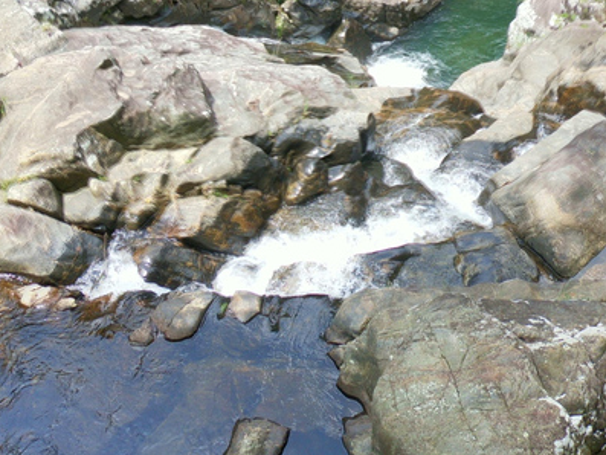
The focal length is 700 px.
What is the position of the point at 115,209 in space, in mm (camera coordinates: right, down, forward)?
(-2033, -202, 7878)

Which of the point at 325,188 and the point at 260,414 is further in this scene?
the point at 325,188

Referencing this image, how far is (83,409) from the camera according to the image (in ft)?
20.4

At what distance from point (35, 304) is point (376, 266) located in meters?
3.37

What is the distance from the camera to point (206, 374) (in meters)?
6.41

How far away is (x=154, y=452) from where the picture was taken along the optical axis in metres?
5.85

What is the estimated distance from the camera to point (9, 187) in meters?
7.71

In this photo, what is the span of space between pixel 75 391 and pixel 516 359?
12.5 feet

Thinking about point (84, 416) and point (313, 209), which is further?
point (313, 209)

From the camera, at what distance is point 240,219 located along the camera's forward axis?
788 cm

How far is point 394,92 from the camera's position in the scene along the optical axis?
10.4 m

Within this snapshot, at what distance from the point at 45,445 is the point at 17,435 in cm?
27

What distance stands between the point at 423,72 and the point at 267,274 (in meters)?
6.43

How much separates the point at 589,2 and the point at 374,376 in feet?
24.4

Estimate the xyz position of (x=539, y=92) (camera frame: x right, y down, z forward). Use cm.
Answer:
(340, -194, 973)

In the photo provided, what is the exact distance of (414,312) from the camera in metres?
5.60

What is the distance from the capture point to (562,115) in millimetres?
9393

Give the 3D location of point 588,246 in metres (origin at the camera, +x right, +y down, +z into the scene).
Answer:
(2.95, 0.20, 7.05)

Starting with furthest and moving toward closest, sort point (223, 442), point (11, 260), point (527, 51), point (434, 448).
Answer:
point (527, 51), point (11, 260), point (223, 442), point (434, 448)

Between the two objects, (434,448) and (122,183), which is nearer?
(434,448)

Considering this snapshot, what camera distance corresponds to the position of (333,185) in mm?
8413

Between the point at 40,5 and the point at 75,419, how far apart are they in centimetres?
666

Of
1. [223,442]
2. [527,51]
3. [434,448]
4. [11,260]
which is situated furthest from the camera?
[527,51]
